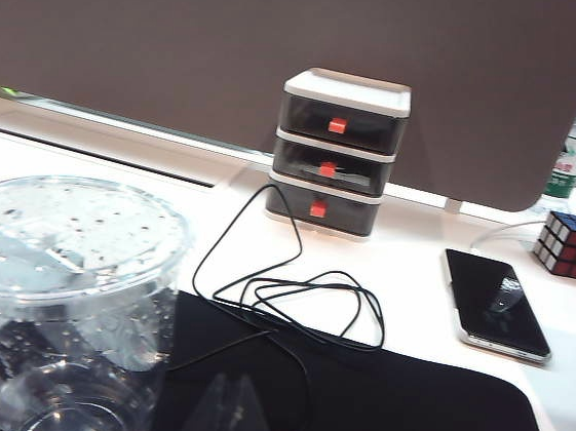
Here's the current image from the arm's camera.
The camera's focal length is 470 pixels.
The spot at (x=114, y=123) and the spot at (x=521, y=420) differ in depth, and the closer of them is the spot at (x=521, y=420).
The z-distance from the camera to the spot at (x=554, y=94) is 0.574 m.
The spot at (x=27, y=188) sits 0.194 m from the camera.
Seen from the camera, the spot at (x=293, y=138) lies at a depth of 0.508 m.
Relative to the camera, the spot at (x=273, y=33) sits at a depth of 0.626 m.
